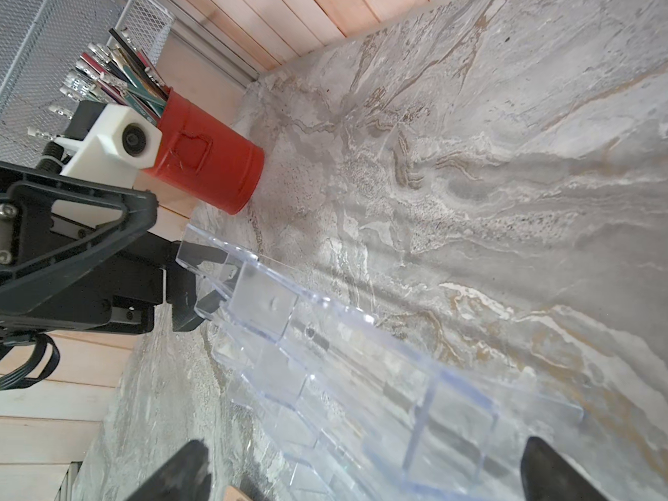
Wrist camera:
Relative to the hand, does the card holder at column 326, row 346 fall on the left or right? left
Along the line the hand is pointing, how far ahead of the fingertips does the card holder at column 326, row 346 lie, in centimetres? 12.6
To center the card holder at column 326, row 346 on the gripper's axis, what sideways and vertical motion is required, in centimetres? left 2.9 / down 6.6
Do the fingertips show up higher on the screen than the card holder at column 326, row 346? no
